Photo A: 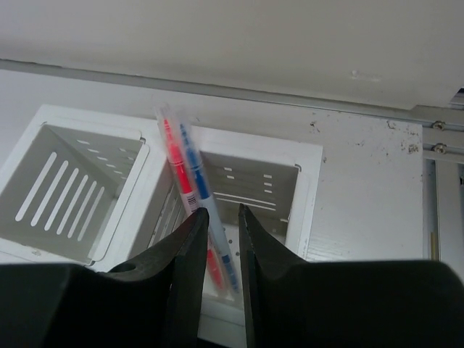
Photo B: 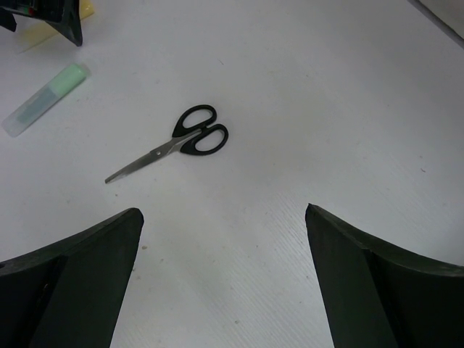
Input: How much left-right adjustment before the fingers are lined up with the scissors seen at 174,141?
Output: left by 66 mm
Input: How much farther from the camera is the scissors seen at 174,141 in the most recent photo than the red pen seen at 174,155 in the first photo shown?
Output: 188 mm
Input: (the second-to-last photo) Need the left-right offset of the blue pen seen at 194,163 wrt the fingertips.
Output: left by 16 mm
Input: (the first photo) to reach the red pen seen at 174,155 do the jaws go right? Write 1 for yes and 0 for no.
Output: 0
